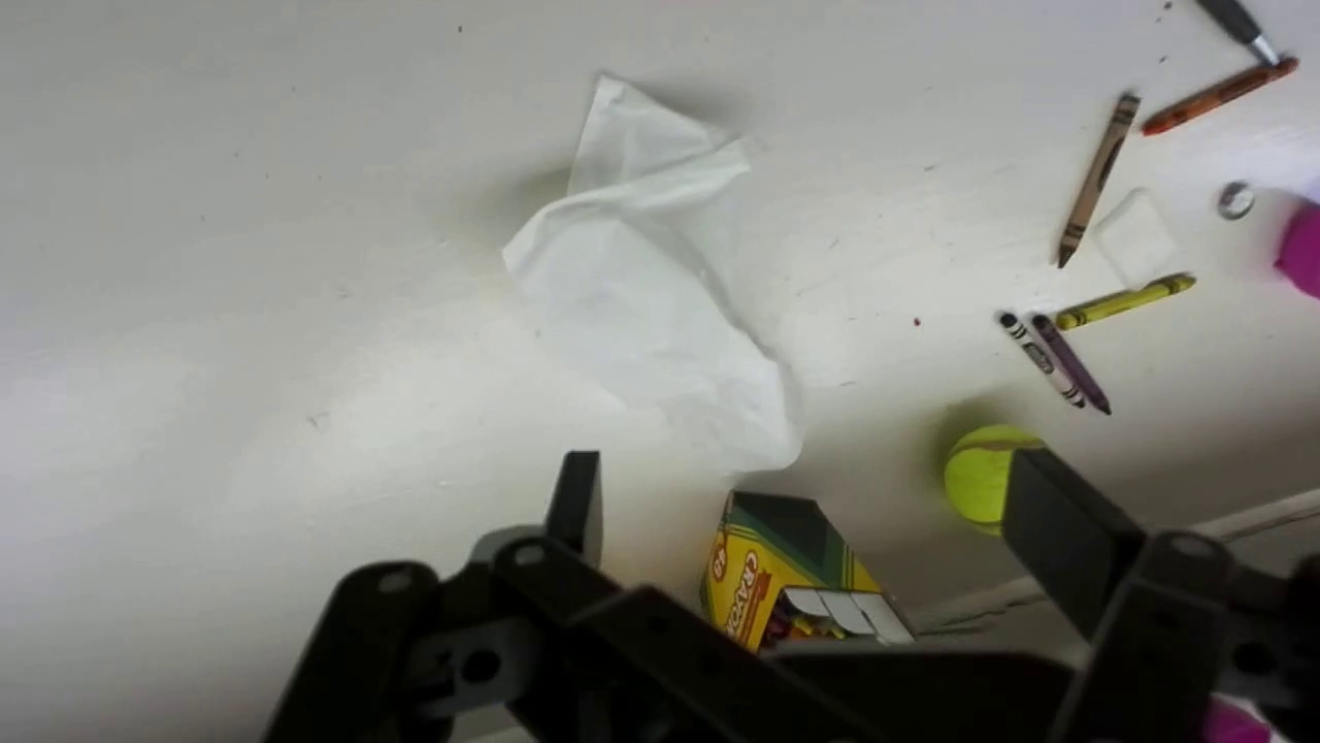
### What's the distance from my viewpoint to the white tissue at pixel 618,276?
0.334 m

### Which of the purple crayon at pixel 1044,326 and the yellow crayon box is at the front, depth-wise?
the yellow crayon box

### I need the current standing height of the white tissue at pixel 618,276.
0.062 m

